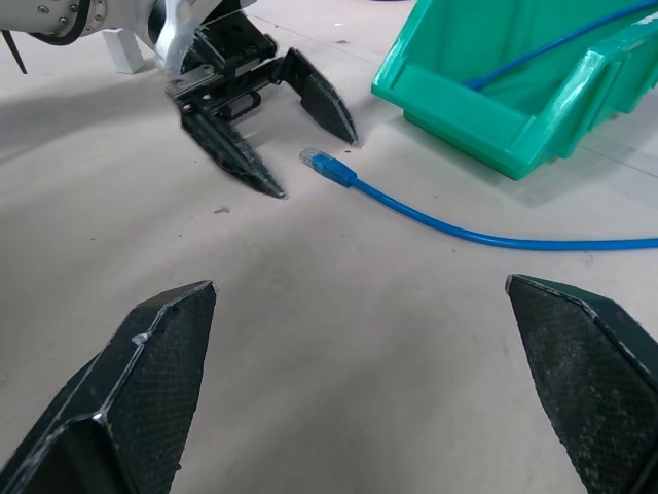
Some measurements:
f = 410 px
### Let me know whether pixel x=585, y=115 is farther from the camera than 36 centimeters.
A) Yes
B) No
B

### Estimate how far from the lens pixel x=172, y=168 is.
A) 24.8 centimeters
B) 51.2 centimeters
A

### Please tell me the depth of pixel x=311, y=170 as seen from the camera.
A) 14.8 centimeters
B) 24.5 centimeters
B

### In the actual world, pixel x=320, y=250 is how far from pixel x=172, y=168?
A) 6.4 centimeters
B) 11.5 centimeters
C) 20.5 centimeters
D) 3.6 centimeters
B

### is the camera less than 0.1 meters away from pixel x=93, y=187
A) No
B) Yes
A

